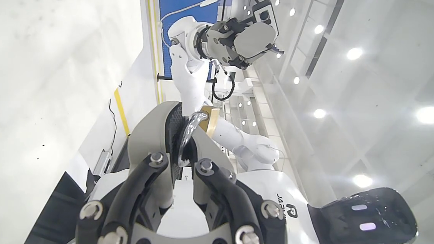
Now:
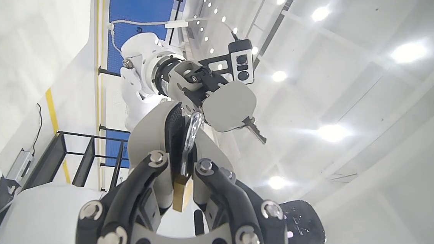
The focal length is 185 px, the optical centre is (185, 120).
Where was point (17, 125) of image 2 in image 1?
[94, 119]
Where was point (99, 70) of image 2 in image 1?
[157, 77]
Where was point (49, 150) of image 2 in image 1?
[123, 150]
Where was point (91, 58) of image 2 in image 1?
[149, 67]
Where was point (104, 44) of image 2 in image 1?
[159, 53]
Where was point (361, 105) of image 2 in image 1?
out of view
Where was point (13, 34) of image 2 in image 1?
[84, 45]
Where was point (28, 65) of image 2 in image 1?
[97, 70]
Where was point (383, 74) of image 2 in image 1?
out of view
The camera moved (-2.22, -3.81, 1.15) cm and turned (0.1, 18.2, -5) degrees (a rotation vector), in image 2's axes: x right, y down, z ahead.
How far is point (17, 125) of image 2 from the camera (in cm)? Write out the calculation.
In image 1: (94, 119)
Lens distortion: too large to triangulate
Depth ≈ 35.6 cm
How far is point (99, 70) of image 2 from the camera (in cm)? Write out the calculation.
In image 1: (157, 77)
Lens distortion: small
With the camera's turn undone = (157, 77) rotated by (-0.1, -18.2, 5) degrees = (96, 68)
Disparity in x = 96 - 99 = -3 px, too small to triangulate
Depth ≈ 364.2 cm
